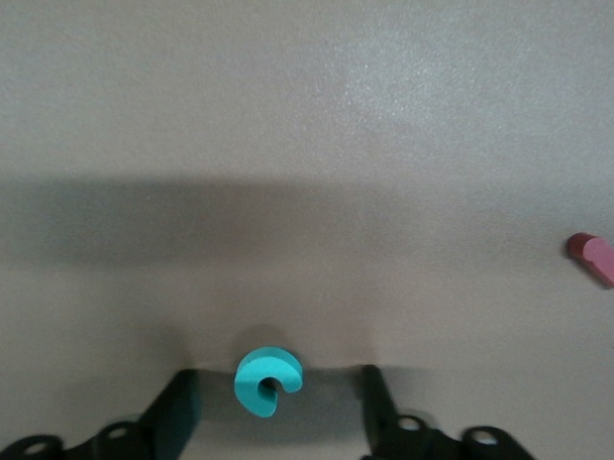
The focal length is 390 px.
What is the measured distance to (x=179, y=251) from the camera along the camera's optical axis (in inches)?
5.48

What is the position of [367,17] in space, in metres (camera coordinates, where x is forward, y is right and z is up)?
(0.127, 0.019, 0.069)

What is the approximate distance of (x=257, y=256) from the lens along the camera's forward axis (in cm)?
14.1

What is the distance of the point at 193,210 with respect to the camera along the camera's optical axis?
13.7 cm

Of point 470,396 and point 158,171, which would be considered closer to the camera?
point 158,171

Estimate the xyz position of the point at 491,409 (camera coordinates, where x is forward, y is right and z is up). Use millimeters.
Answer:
(158, 76, -74)

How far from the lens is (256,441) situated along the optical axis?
6.15 inches

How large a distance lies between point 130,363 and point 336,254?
89 mm

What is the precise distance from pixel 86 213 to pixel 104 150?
2.3 cm

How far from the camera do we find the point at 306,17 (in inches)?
4.97

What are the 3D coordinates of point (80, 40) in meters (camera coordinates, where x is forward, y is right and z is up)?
(0.124, -0.072, 0.060)

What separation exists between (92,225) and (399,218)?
0.355 feet

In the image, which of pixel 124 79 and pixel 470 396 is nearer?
pixel 124 79

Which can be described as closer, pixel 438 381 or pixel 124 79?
pixel 124 79

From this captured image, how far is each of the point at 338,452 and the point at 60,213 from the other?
14.1 centimetres

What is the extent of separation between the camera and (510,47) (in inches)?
5.16

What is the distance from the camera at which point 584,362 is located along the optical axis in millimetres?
156

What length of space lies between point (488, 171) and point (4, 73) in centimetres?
16.4

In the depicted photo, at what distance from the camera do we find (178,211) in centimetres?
13.6

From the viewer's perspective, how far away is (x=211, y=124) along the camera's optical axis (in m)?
0.131

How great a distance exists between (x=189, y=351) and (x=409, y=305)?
0.085m
